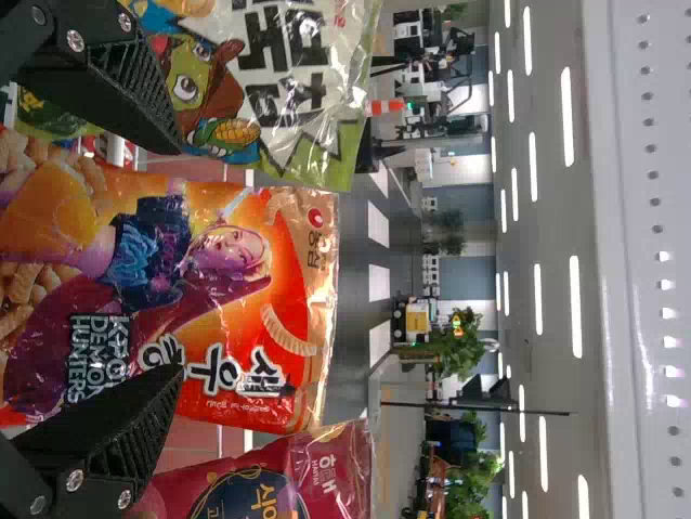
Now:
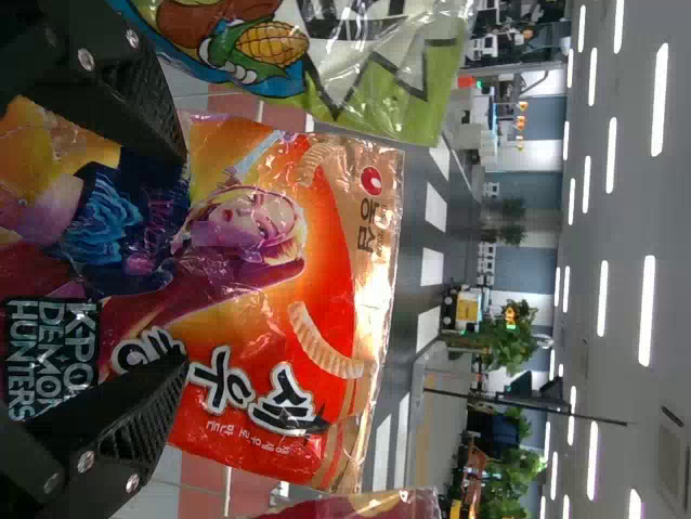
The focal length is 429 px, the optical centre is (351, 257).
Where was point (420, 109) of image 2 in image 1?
[338, 167]
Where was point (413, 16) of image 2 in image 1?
[328, 108]
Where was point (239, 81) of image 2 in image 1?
[215, 155]
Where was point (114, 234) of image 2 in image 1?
[141, 264]
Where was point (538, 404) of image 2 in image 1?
[489, 405]
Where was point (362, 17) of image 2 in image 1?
[294, 112]
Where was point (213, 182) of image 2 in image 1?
[207, 221]
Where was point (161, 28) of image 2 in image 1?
hidden
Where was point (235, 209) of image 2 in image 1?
[223, 242]
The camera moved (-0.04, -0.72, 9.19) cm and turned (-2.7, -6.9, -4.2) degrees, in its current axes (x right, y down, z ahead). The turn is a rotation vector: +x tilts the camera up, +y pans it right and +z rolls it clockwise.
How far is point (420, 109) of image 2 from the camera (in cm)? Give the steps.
In image 1: (338, 167)
Lens distortion: small
Corrected for the turn = (338, 167) rotated by (2.7, 6.9, 4.2) degrees = (397, 146)
Disparity in y = 146 − 109 = 37 px
Pixels from centre = 146 − 257 = -111 px
Depth = (focal length × move down − pixels from centre × move ahead) / disparity = (429 × (-0.72) − (-111) × 9.19) / 37 = (-308.88 − (-1020.09)) / 37 = 711.21 / 37 = 19.2 cm
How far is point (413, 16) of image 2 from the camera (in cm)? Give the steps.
In image 1: (328, 108)
Lens distortion: small
Corrected for the turn = (328, 108) rotated by (2.7, 6.9, 4.2) degrees = (392, 85)
Disparity in y = 85 − 16 = 69 px
Pixels from centre = 85 − 257 = -172 px
Depth = (focal length × move down − pixels from centre × move ahead) / disparity = (429 × (-0.72) − (-172) × 9.19) / 69 = (-308.88 − (-1580.68)) / 69 = 1271.8 / 69 = 18.4 cm
